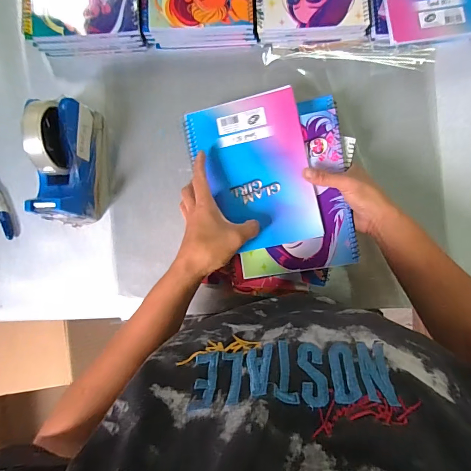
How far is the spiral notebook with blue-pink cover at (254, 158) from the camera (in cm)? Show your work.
Edge pixels: (236, 100), (269, 247)
Physical size: about 19.6 cm
Size in the image = sqrt((269 - 236)^2 + (247 - 100)^2) = 151 px
Focal length: about 330 px
Distance from the camera = focal length * physical size / size in the image = 330 * 19.6 / 151 = 42.8 cm
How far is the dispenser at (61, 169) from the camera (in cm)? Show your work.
Edge pixels: (65, 97), (65, 223)
Physical size: about 16.6 cm
Size in the image = 223 - 97 = 126 px
Distance from the camera = focal length * physical size / size in the image = 330 * 16.6 / 126 = 43.5 cm
